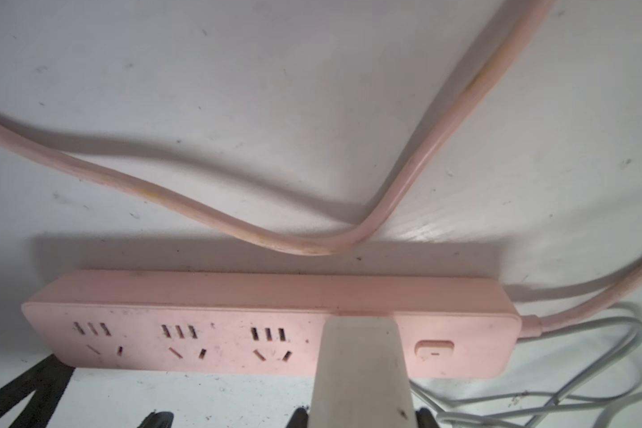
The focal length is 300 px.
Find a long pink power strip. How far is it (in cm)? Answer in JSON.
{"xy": [136, 320], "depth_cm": 13.6}
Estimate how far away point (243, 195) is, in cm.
13.3
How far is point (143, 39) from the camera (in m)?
0.104
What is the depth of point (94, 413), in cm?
23.3
